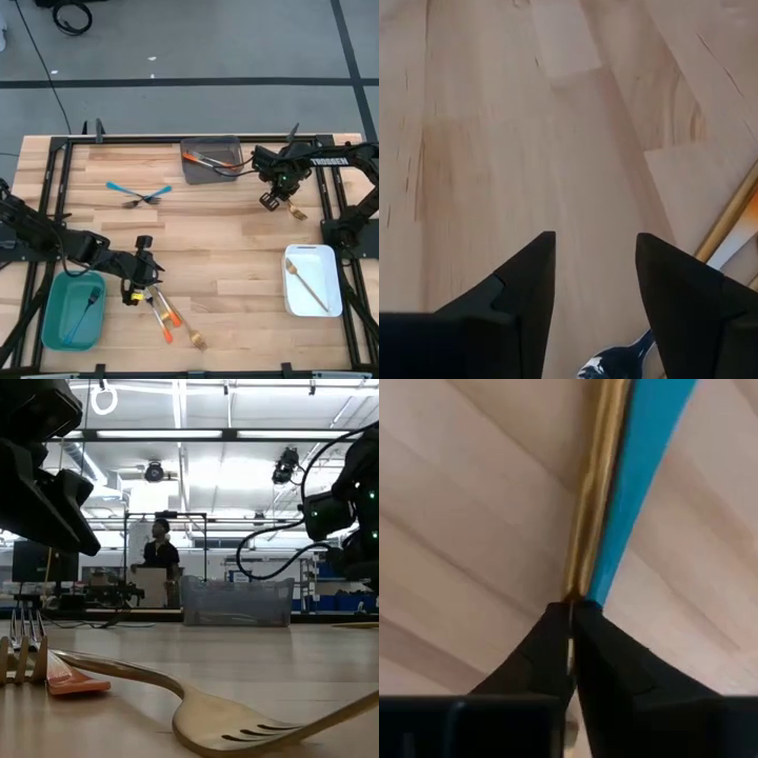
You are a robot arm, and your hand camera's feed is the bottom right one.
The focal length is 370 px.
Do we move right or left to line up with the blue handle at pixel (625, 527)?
right

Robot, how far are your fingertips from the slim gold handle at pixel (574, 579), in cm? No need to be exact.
1 centimeter

